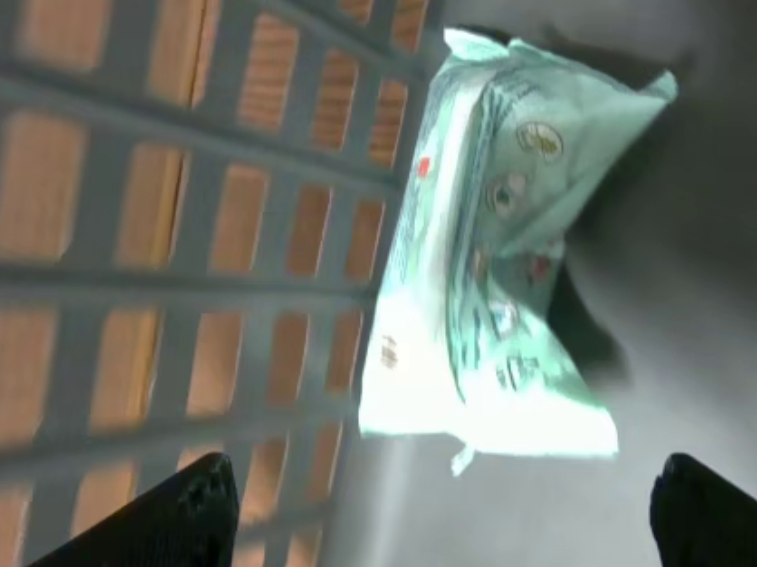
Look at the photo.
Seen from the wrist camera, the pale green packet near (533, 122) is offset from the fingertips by 0.022 meters right.
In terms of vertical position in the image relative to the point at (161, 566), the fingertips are further up.
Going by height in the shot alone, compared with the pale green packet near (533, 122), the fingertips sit lower.
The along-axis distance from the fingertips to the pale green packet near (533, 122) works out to 0.072 meters.
